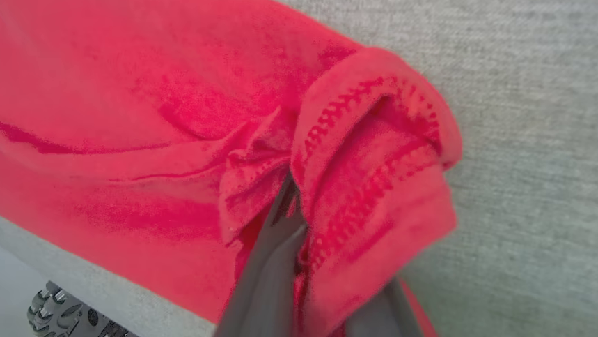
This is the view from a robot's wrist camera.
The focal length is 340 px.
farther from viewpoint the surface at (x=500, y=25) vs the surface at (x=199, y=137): The surface at (x=199, y=137).
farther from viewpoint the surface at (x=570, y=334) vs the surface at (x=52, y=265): The surface at (x=52, y=265).
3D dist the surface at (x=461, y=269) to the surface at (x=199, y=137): 3.9 inches.
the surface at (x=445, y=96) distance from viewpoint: 3.7 inches.
